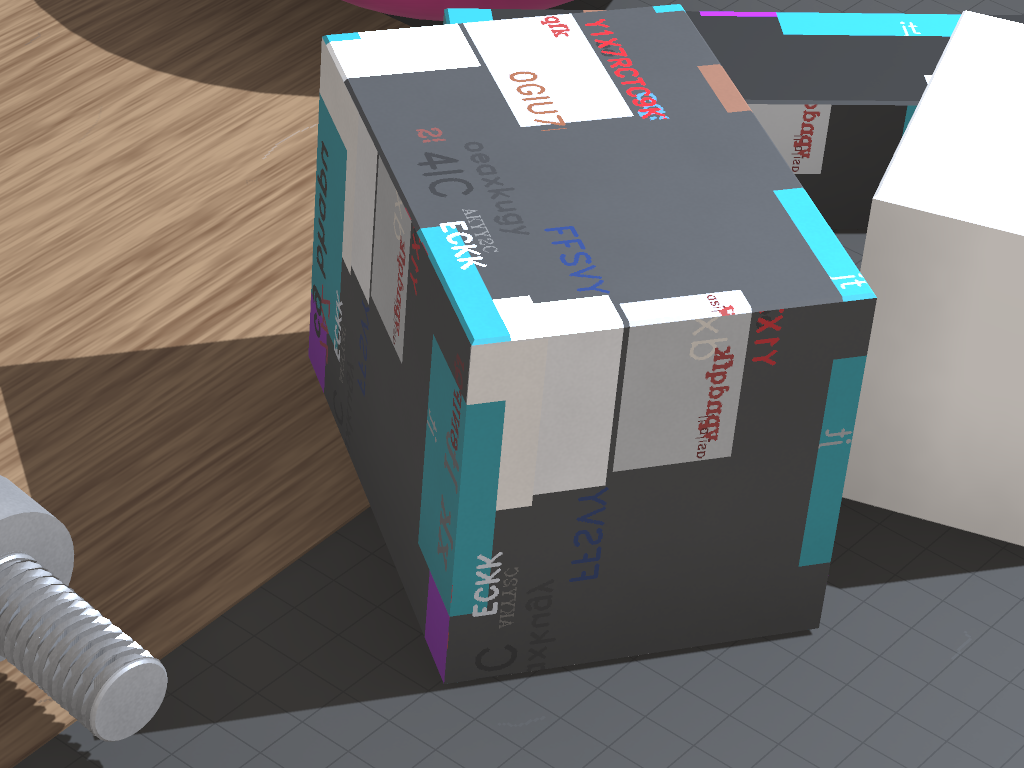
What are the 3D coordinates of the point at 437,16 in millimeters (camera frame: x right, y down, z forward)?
(-21, -102, 854)

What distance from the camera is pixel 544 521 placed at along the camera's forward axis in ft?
2.072

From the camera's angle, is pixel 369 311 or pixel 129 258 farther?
pixel 129 258

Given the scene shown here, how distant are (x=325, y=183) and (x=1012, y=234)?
15.6 cm

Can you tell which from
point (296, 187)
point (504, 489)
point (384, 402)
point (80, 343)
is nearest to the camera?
point (504, 489)

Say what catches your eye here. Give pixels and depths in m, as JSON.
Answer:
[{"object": "box", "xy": [580, 338], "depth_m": 0.605}]

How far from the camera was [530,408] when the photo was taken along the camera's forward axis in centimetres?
61.2

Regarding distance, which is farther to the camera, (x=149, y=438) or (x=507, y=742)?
(x=149, y=438)

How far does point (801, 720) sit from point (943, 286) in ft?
0.330

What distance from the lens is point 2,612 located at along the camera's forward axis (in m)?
0.623

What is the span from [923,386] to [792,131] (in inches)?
4.59

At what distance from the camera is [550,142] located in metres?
0.658

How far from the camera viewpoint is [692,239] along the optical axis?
632 mm

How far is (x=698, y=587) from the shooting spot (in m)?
0.656

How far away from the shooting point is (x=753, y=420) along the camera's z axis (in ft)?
2.073

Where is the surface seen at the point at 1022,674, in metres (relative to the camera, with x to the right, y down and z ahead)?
(0.111, 0.063, 0.670)

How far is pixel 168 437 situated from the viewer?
71.3 cm

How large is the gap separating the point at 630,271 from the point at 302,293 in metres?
0.161
